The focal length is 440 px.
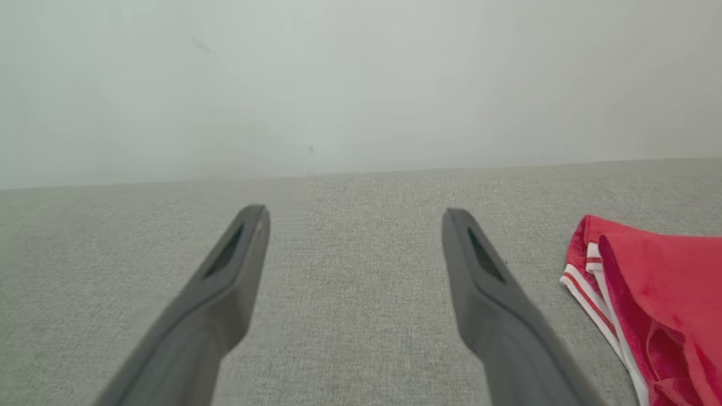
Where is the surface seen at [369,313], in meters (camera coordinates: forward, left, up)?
(0.261, -0.004, -0.063)

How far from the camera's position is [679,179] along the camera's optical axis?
1.220 ft

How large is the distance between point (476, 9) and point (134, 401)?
0.588 m

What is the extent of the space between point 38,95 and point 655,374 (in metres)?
0.812

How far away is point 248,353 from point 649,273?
212mm

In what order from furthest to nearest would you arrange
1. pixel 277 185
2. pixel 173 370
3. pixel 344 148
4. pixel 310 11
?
pixel 344 148 → pixel 310 11 → pixel 277 185 → pixel 173 370

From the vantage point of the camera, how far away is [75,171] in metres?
0.733

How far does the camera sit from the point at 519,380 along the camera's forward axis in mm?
71

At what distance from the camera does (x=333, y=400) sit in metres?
0.220

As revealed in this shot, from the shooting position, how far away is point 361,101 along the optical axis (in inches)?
24.96

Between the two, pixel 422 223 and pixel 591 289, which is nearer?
pixel 591 289

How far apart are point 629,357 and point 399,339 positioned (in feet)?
0.366

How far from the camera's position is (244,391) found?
0.747 ft

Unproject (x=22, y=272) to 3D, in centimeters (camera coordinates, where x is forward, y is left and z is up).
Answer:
(32.0, 24.6, -5.1)

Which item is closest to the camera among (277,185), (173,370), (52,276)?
(173,370)

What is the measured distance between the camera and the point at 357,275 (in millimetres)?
290

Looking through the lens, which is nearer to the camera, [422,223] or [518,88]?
[422,223]

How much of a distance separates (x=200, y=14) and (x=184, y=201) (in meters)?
0.310

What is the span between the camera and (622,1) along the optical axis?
53.4 cm

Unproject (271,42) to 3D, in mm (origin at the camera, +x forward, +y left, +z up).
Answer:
(588, 125, 221)

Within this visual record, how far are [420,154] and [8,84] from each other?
0.643m

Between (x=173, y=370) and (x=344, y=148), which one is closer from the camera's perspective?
(x=173, y=370)

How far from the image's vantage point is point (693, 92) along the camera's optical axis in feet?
1.967
